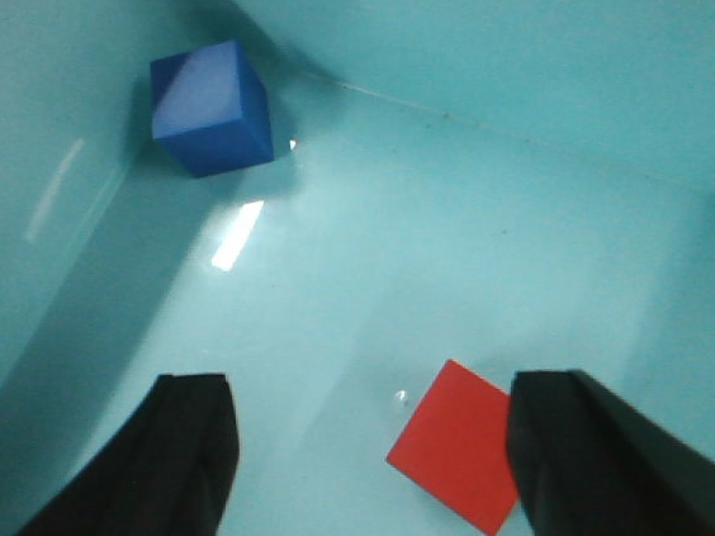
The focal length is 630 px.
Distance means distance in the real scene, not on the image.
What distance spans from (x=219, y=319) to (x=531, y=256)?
0.122m

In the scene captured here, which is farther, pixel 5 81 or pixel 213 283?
pixel 213 283

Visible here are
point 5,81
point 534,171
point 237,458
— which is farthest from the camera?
point 534,171

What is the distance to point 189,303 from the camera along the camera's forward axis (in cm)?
25.2

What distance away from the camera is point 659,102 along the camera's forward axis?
19.3 cm

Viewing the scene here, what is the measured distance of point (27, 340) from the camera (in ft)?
0.846

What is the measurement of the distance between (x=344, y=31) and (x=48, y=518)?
19.6 cm

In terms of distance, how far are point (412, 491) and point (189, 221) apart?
0.138 m

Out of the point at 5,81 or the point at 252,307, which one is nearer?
the point at 5,81

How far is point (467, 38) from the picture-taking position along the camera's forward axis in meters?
0.204

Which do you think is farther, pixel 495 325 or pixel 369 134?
pixel 369 134

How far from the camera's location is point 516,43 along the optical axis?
19.6 cm

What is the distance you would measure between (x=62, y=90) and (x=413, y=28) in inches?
5.00

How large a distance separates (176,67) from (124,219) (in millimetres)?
69

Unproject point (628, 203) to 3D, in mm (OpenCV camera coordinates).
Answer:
(100, -24, 232)

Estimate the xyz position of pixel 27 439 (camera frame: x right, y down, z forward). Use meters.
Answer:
(-0.127, 0.066, 0.247)

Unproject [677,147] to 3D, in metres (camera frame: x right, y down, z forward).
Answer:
(0.107, -0.040, 0.210)

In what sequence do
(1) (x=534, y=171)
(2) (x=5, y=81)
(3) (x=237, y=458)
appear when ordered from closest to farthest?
(3) (x=237, y=458) < (2) (x=5, y=81) < (1) (x=534, y=171)

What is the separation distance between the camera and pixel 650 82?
7.36 inches

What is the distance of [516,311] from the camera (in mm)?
228

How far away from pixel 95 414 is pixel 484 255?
16.0 centimetres

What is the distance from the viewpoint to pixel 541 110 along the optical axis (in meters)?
0.223

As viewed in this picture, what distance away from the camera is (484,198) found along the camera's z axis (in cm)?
24.3
